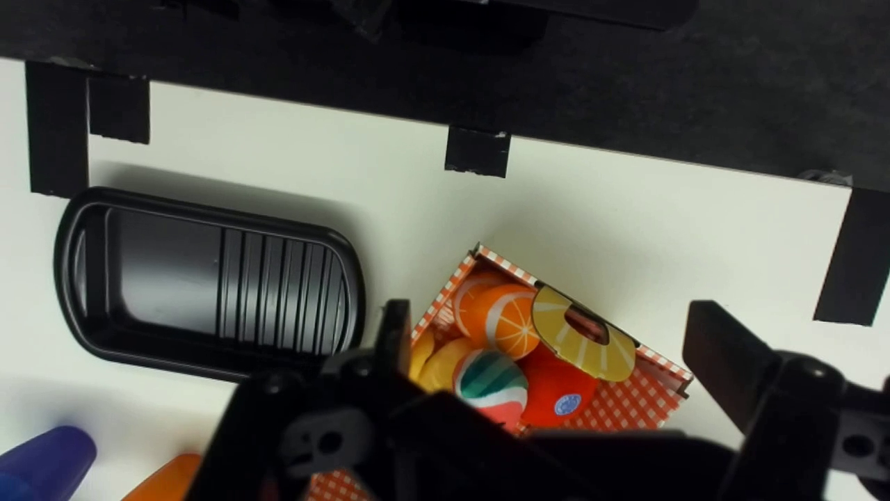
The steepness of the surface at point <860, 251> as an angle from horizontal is 1 degree.
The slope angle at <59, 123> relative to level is 0 degrees.
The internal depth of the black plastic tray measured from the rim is 29 mm.
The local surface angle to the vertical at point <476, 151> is 89 degrees.
